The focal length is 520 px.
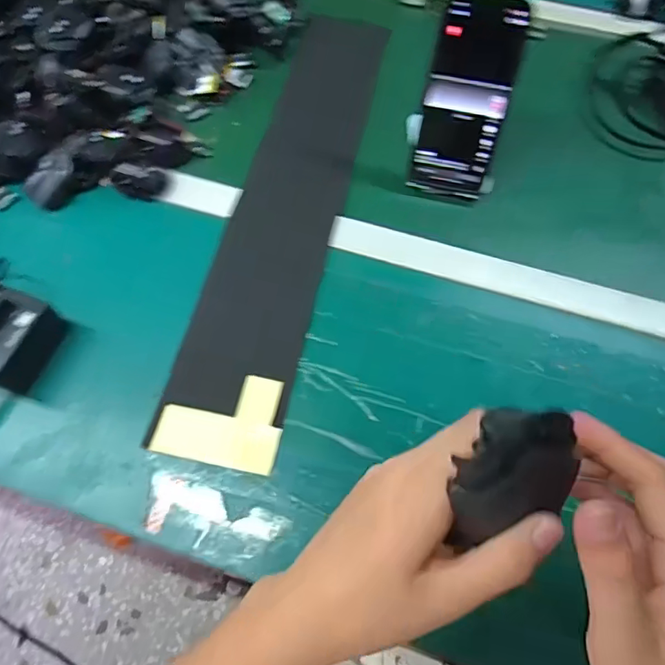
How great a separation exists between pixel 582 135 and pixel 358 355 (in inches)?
13.74

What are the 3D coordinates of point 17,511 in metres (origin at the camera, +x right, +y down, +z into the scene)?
(-0.653, 0.371, 1.076)

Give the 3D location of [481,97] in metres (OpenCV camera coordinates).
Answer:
(0.144, -0.226, 0.493)

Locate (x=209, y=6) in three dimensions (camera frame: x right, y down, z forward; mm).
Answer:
(-144, -383, 603)

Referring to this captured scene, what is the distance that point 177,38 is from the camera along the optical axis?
60.7cm

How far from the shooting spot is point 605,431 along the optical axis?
8.79 inches

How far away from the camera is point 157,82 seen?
1.955 feet

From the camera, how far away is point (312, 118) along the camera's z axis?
63.5 centimetres

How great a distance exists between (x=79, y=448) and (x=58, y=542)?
78.8 cm

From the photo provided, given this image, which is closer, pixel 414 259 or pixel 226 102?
pixel 414 259

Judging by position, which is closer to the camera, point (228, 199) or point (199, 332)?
point (228, 199)

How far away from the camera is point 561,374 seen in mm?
452

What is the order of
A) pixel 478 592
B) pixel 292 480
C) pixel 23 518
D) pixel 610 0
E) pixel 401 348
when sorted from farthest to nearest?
pixel 23 518
pixel 610 0
pixel 401 348
pixel 292 480
pixel 478 592

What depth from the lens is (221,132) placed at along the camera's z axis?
1.926ft

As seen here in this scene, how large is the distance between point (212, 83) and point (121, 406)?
384 millimetres

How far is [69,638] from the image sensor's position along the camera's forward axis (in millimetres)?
972

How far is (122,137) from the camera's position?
55.3cm

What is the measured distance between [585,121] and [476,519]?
1.683ft

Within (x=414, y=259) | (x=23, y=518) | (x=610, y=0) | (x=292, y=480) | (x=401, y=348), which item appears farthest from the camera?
(x=23, y=518)

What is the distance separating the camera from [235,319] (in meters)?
0.624

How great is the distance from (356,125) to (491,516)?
0.551 m

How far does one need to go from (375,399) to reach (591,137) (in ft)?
1.230

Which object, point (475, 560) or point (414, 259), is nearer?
point (475, 560)
